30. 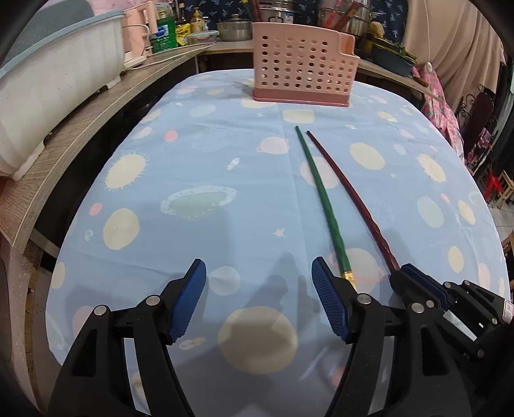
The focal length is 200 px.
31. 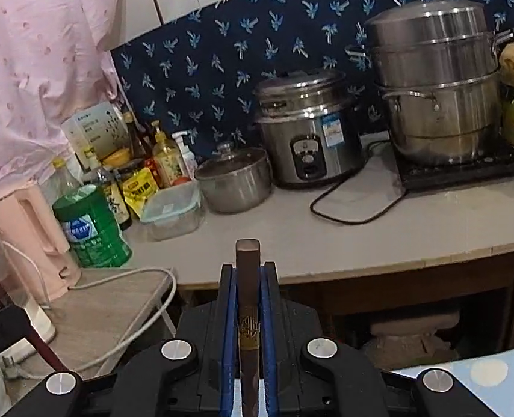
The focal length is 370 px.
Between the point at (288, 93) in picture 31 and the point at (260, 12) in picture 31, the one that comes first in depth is the point at (288, 93) in picture 31.
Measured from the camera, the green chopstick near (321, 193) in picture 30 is 18.5cm away.
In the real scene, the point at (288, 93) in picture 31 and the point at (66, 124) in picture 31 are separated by 67.7cm, point to point.
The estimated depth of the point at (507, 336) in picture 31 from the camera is 74.8cm.
